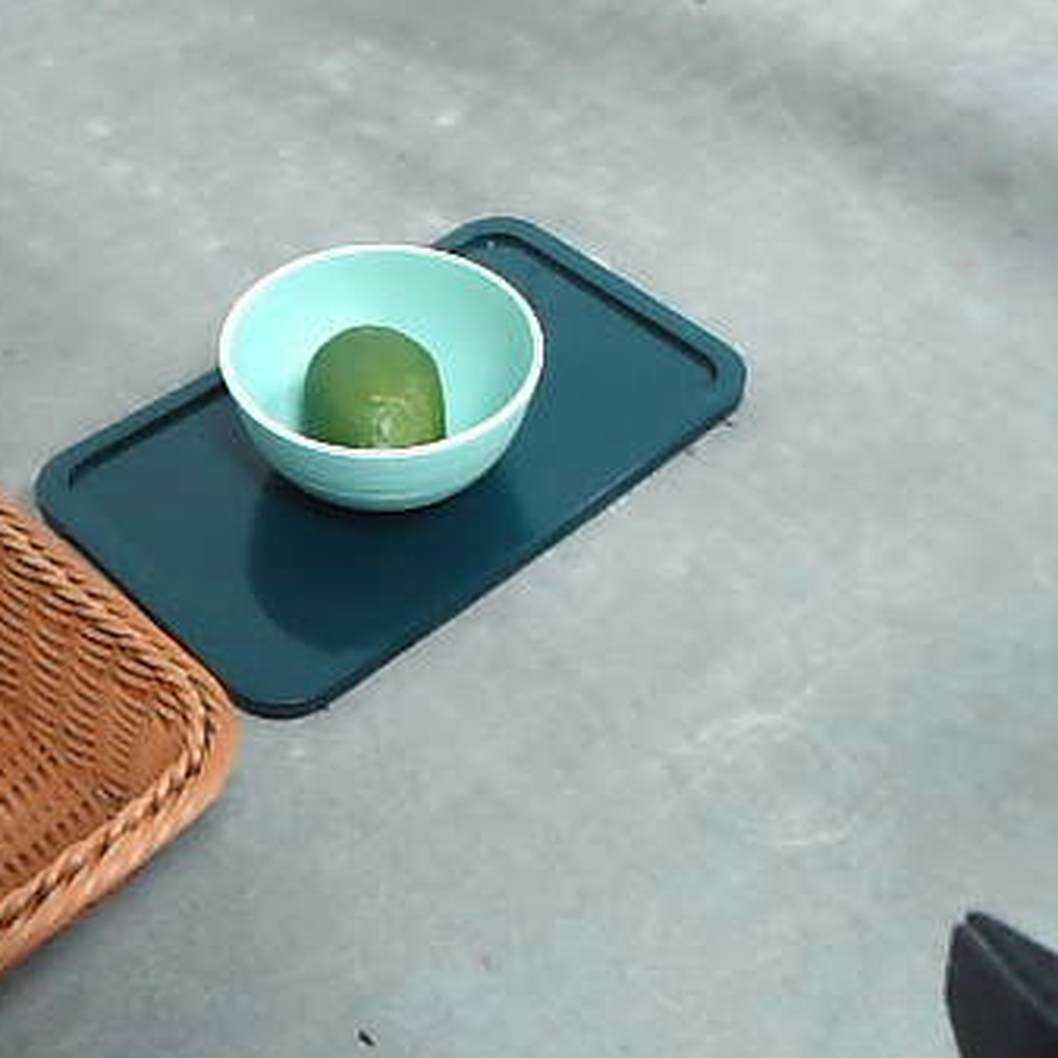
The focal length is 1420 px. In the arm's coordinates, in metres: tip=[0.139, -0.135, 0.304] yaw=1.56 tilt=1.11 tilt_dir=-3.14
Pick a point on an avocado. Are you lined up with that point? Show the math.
Avocado: at (378, 387)
Where the gripper would land if lowered straight down: below the picture
Offset right in the picture: about -0.026 m
Offset up in the picture: about 0.352 m
Picture right, in the arm's axes = (cos(yaw), sin(yaw)) = (cos(1.56), sin(1.56)) = (0.011, 1.000)
Picture up, in the arm's axes = (-sin(yaw), cos(yaw)) = (-1.000, 0.011)
Move = offset right * picture right + offset up * picture up = -0.026 * (0.011, 1.000) + 0.352 * (-1.000, 0.011) = (-0.352, -0.022) m
New position = tip + move = (0.139, -0.135) + (-0.352, -0.022) = (-0.213, -0.157) m
Length of the move = sqrt((-0.352)^2 + (-0.022)^2) = 0.353 m
Lined up (within 0.02 m)? 0.353 >= 0.02, so no
